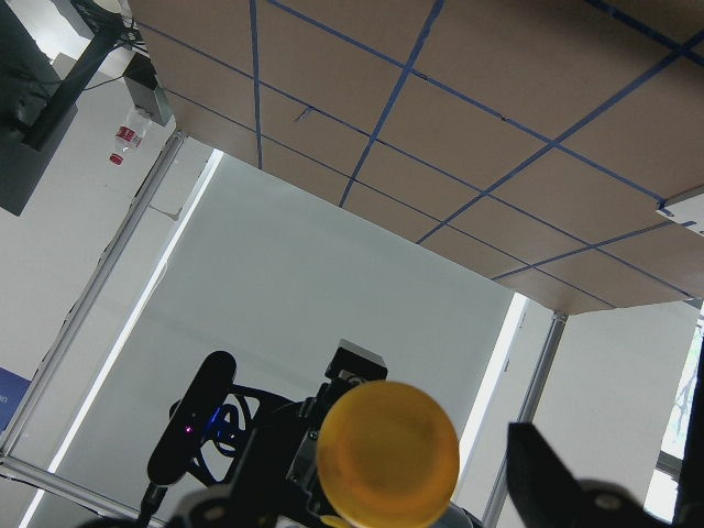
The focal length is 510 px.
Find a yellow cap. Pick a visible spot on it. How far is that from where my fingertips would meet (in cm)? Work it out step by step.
Where the fingertips would meet: pixel (391, 448), depth: about 16.0 cm
Yellow cap: pixel (387, 440), depth: about 19.3 cm
Ahead = object depth - fingertip depth = 19.3 - 16.0 = 3.3 cm
Right of the fingertips: about 0.1 cm
Down from the fingertips: about 0.9 cm
Distance = sqrt(ahead^2 + right^2 + down^2) = sqrt(3.3^2 + 0.1^2 + 0.9^2) = 3.4 cm
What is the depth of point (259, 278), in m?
2.412
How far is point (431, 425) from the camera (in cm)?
19.8
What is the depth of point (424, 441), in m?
0.193
